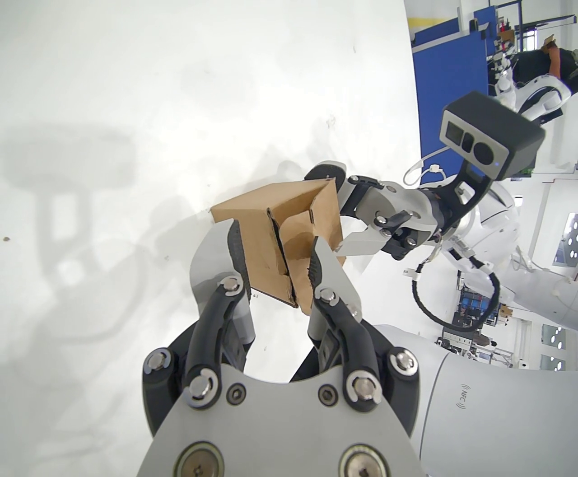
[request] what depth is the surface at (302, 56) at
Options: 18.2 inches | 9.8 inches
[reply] 9.8 inches
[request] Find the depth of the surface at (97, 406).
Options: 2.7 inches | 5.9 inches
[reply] 5.9 inches
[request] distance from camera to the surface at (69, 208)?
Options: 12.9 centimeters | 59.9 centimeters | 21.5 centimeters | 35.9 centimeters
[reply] 12.9 centimeters
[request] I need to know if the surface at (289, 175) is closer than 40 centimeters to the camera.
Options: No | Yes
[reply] Yes
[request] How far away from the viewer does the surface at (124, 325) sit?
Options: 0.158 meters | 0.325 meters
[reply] 0.158 meters
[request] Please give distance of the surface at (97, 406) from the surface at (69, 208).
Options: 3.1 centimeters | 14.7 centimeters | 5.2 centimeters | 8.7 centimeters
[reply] 14.7 centimeters
